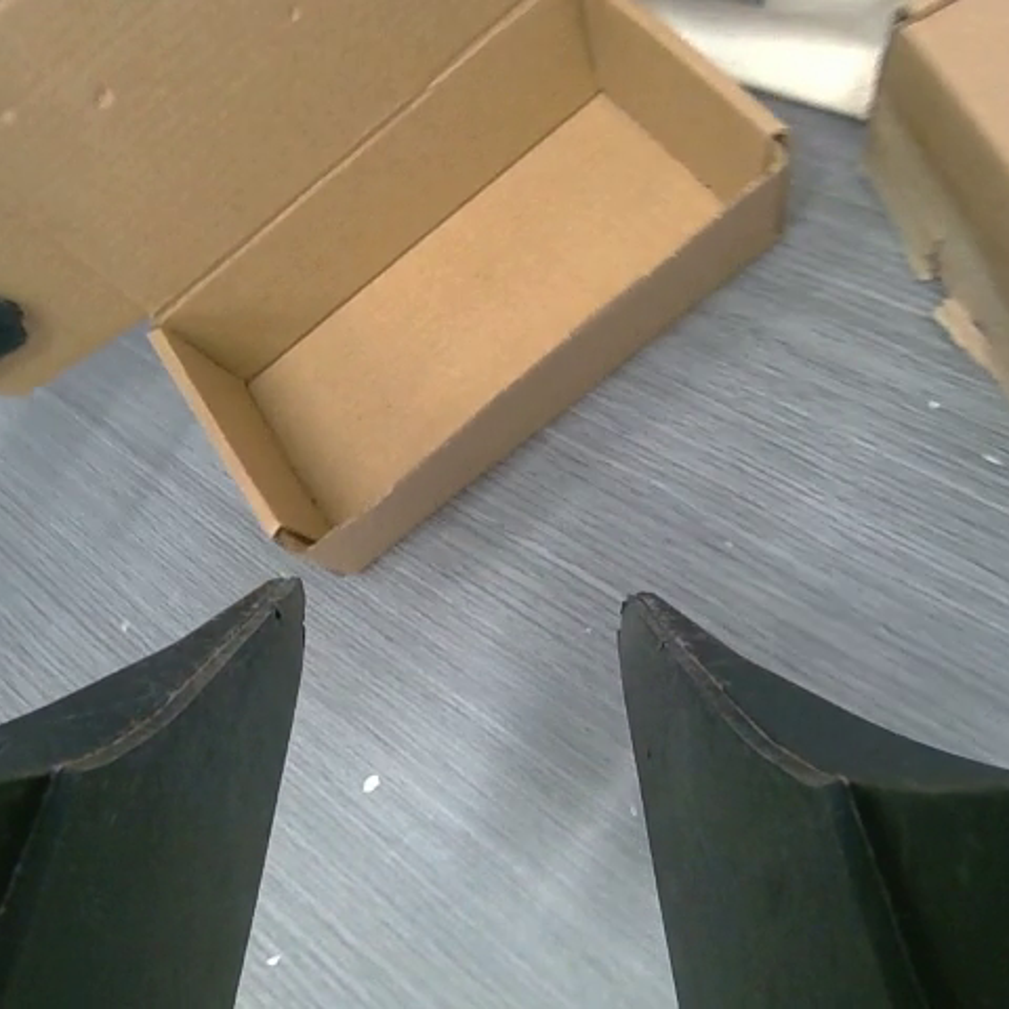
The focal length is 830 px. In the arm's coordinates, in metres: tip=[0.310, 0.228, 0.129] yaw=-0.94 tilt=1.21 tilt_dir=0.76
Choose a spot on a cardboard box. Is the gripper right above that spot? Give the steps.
Cardboard box: pixel (394, 221)
Where the gripper would land: (576, 670)
Gap right in the picture: about -0.055 m
Gap up in the picture: about 0.153 m
Picture right, in the arm's axes = (cos(yaw), sin(yaw)) = (cos(-0.94), sin(-0.94)) = (0.590, -0.808)
Picture up, in the arm's axes = (-sin(yaw), cos(yaw)) = (0.808, 0.590)
Move = gap right * picture right + gap up * picture up = -0.055 * (0.590, -0.808) + 0.153 * (0.808, 0.590) = (0.091, 0.135) m
New position = tip + move = (0.310, 0.228) + (0.091, 0.135) = (0.401, 0.363) m
Distance to move = sqrt(0.091^2 + 0.135^2) = 0.163 m
Lined up (within 0.02 m)? 0.163 >= 0.02, so no
